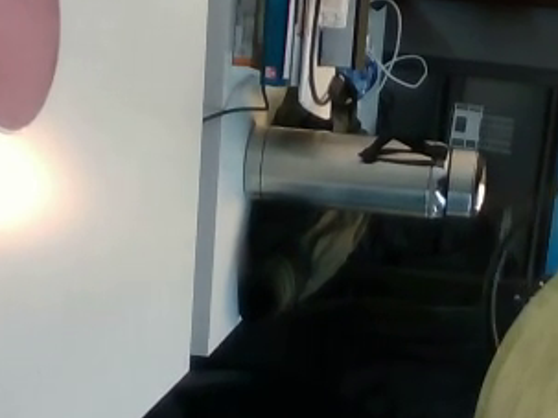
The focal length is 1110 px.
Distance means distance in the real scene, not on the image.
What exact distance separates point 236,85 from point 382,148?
18.3cm

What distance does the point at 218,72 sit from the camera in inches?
43.96

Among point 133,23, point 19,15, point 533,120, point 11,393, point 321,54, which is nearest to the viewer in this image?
point 19,15

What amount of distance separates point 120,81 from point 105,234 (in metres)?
0.11

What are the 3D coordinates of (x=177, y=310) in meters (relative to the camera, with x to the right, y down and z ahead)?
(-0.096, 0.097, 1.064)

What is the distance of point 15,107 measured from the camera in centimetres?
42.9

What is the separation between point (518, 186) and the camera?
7.504ft

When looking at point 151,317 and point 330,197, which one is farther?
point 330,197

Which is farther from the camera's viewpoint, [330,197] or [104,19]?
[330,197]

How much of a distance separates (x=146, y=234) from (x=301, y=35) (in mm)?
322

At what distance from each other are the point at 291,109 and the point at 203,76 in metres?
0.27

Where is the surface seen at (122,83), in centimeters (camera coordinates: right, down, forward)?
(-11.5, -9.2, 85.0)

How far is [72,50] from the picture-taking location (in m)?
0.75

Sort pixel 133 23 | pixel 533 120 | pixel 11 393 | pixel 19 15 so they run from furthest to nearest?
pixel 533 120, pixel 133 23, pixel 11 393, pixel 19 15

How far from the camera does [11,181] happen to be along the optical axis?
67.8 cm

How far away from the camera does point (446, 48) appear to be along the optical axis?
2494 millimetres

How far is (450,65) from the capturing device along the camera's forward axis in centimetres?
231.8

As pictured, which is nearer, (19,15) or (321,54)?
(19,15)

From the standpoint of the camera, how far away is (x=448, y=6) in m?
2.49

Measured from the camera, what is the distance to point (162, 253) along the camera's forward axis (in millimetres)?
994

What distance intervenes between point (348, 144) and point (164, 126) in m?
0.34

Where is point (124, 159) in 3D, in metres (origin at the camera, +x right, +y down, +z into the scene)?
(-0.118, -0.038, 0.871)

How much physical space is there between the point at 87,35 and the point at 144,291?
25.5cm
